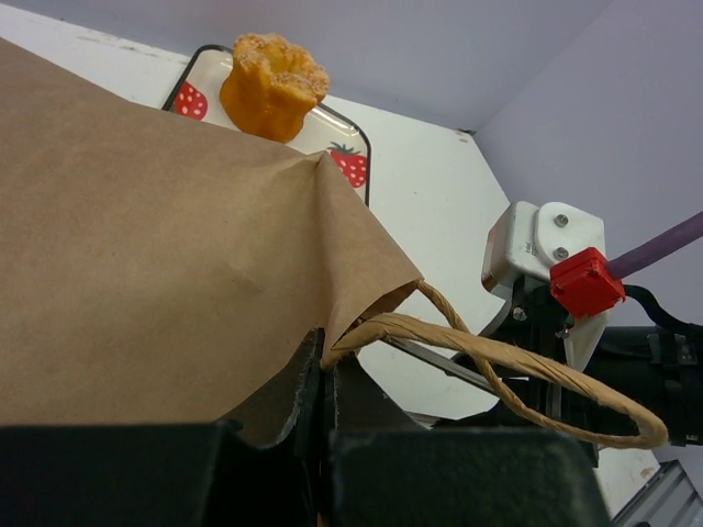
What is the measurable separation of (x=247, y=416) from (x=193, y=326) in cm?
11.5

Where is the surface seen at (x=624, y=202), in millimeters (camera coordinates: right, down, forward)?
(469, -113, 747)

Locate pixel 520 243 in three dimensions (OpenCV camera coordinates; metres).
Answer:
(0.067, -0.010, 0.177)

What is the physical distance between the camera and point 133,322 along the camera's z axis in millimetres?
177

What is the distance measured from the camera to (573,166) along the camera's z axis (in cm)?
81.3

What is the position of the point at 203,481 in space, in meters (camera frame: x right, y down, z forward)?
(-0.011, 0.016, 0.031)

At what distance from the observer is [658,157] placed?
0.708 metres

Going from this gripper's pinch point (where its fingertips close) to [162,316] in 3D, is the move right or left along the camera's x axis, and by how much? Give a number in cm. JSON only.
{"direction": "left", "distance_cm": 7.5}

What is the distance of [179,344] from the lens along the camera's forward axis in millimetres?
178

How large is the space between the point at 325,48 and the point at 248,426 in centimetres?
66.7

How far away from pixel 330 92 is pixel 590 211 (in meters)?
0.521

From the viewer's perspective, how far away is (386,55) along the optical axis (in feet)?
2.254

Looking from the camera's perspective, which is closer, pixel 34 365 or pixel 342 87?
pixel 34 365

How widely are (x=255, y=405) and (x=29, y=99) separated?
0.232m

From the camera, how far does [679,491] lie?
2.133 ft

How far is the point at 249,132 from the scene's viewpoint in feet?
1.712

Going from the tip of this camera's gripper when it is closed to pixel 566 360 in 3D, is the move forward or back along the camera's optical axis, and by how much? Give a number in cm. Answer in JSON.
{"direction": "forward", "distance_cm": 4.4}

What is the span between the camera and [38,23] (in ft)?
1.434

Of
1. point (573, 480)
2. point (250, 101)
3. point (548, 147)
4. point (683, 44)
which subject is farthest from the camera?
point (548, 147)

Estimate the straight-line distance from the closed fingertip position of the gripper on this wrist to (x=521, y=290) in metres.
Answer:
0.084

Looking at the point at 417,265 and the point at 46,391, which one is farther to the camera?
the point at 417,265

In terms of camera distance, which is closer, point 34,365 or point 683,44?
point 34,365

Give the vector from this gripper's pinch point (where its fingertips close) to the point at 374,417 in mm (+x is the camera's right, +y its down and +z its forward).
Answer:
(11, 3, -71)

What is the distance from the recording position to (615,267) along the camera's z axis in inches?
5.88

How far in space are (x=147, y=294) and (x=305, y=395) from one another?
123 mm

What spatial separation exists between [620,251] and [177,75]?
754mm

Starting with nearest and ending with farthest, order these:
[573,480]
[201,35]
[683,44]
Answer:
[573,480]
[201,35]
[683,44]
